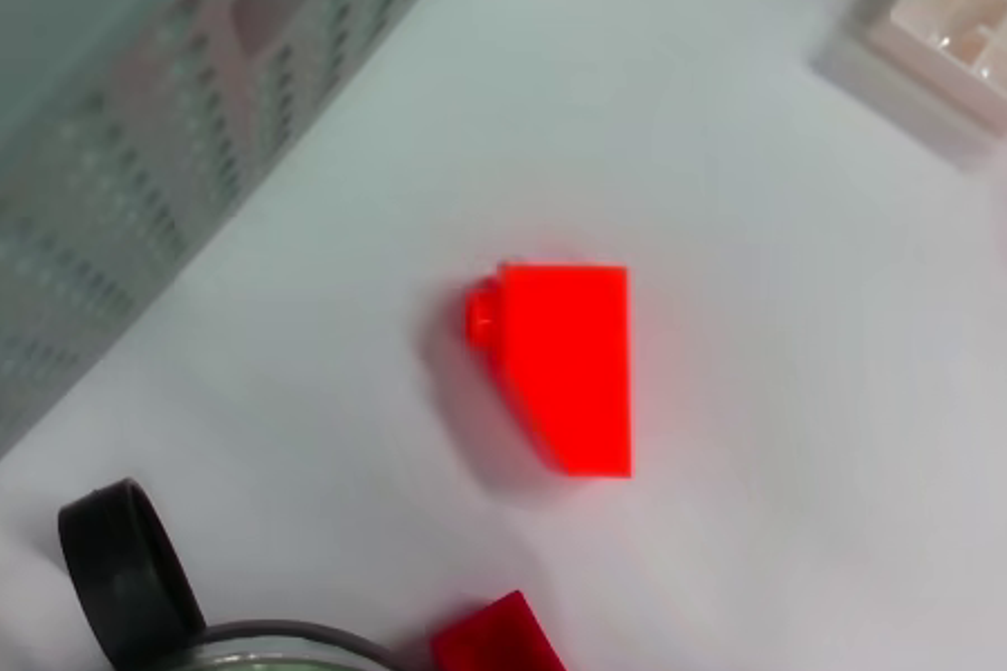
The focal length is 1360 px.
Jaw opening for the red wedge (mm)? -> About 22 mm.
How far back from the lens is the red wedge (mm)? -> About 202 mm.
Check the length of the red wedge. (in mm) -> About 32 mm.
